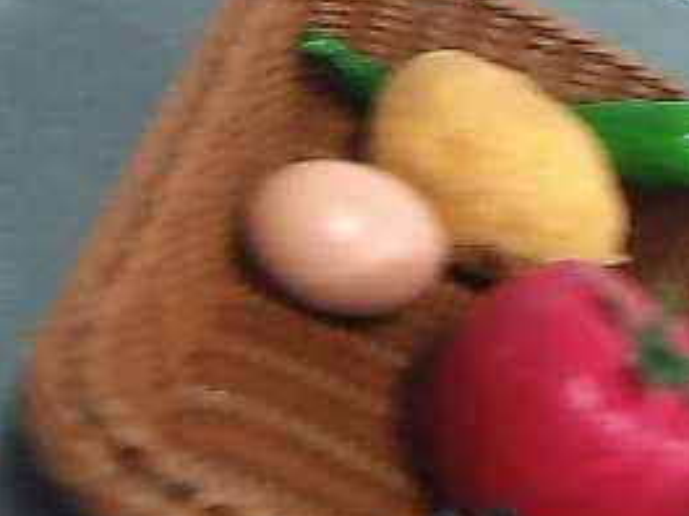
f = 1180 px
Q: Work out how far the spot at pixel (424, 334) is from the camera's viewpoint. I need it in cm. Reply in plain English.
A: In camera coordinates, the spot at pixel (424, 334) has a depth of 36.9 centimetres.
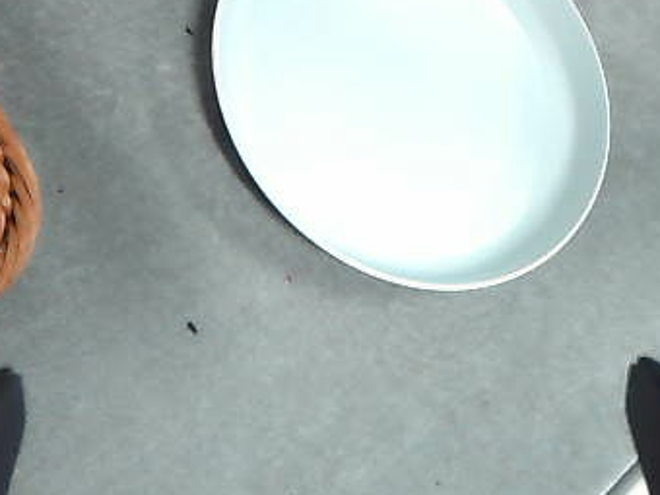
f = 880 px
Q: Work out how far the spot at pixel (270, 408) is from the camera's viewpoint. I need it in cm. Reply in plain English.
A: In camera coordinates, the spot at pixel (270, 408) has a depth of 33.7 centimetres.
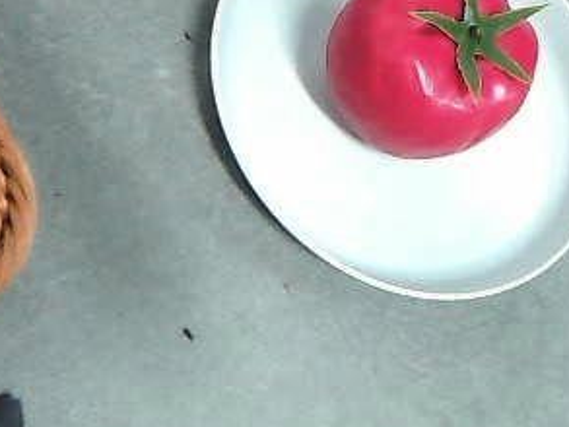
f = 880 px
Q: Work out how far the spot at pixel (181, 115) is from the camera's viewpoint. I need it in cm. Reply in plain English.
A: In camera coordinates, the spot at pixel (181, 115) has a depth of 35.6 centimetres.
